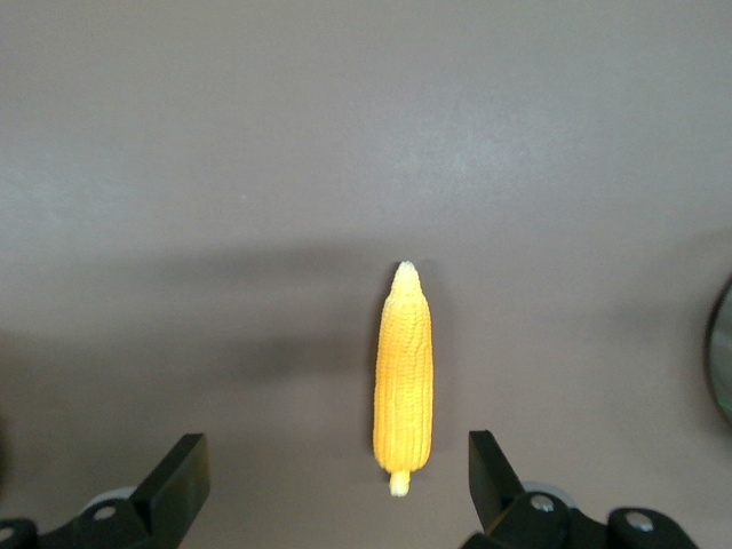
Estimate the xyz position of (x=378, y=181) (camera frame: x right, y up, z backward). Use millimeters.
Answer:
(8, 81, -380)

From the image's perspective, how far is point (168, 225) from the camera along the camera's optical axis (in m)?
0.39

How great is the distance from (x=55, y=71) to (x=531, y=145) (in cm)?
40.8

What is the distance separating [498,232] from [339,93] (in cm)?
18.0

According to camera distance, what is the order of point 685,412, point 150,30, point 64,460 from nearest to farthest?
1. point 150,30
2. point 685,412
3. point 64,460

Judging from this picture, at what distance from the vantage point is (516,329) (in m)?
0.40

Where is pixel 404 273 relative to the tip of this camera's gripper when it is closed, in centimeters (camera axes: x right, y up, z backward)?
(4.1, 6.2, -21.5)

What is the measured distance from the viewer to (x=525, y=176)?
375mm

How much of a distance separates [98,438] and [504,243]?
0.43 metres

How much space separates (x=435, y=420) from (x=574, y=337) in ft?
0.49

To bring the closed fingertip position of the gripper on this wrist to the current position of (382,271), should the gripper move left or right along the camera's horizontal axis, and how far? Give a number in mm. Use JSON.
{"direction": "right", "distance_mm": 23}

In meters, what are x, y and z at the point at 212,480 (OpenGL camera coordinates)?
(-0.154, -0.201, -0.431)

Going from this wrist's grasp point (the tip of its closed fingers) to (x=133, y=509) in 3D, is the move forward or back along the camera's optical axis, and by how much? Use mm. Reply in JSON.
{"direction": "back", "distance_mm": 57}

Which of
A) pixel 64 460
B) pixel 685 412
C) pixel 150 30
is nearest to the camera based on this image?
pixel 150 30

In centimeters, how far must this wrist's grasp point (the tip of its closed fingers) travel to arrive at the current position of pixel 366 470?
29.2

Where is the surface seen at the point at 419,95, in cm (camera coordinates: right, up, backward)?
(4.2, 15.0, -36.7)

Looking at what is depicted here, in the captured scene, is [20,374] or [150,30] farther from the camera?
[20,374]

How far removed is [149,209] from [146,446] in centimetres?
22.9

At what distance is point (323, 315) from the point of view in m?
0.40

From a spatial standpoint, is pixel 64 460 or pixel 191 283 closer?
pixel 191 283

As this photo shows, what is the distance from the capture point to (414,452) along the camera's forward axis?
384 mm

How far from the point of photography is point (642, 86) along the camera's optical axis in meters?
0.36

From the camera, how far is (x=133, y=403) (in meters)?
0.42

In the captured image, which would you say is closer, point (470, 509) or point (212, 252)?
point (212, 252)

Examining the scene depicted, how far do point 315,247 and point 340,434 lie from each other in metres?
0.18

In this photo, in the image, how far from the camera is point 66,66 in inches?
14.63

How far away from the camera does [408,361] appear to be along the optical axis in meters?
0.37
